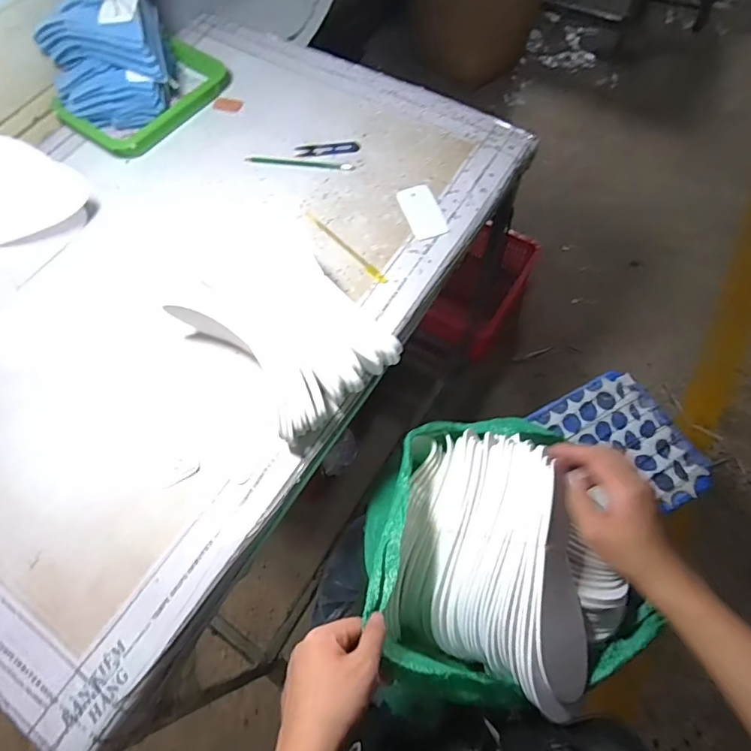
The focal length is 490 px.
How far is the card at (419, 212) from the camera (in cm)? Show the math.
Edge pixels: (410, 187), (434, 237)
Actual size ≈ 8.5 cm
Size in pixels = sqrt((434 - 410)^2 + (237 - 187)^2) = 55 px
Depth = focal length * actual size / size in pixels = 490 * 8.5 / 55 = 75.7 cm
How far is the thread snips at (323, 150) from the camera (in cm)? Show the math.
Edge pixels: (295, 152), (360, 146)
Actual size ≈ 10.8 cm
Size in pixels = sqrt((360 - 295)^2 + (152 - 146)^2) = 65 px
Depth = focal length * actual size / size in pixels = 490 * 10.8 / 65 = 81.4 cm
